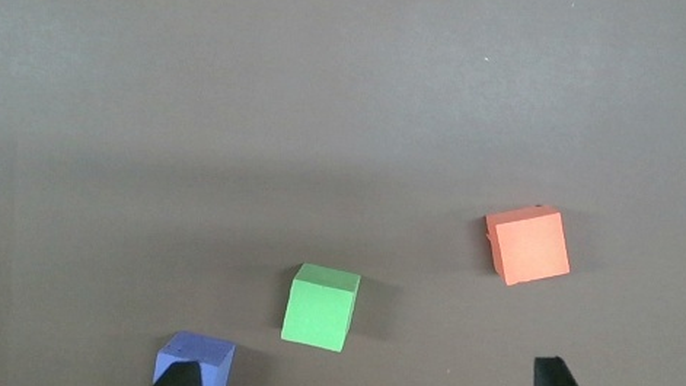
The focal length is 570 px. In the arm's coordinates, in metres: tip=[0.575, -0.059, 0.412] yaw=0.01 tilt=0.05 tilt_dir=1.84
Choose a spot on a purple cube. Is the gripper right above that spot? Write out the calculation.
Purple cube: at (214, 354)
Going straight down, the gripper lands at: (397, 191)
Gap right in the picture ≈ -0.182 m
Gap up in the picture ≈ -0.155 m
Picture right, in the arm's axes = (cos(yaw), sin(yaw)) = (cos(0.01), sin(0.01)) = (1.000, 0.010)
Picture up, in the arm's axes = (-sin(yaw), cos(yaw)) = (-0.010, 1.000)
Move = gap right × picture right + gap up × picture up = -0.182 × (1.000, 0.010) + (-0.155) × (-0.010, 1.000) = (-0.180, -0.157) m
Target = tip + move = (0.575, -0.059) + (-0.180, -0.157) = (0.395, -0.216) m
Length of the move = √((-0.180)² + (-0.157)²) = 0.239 m
Lined up (within 0.02 m)? 0.239 ≥ 0.02, so no
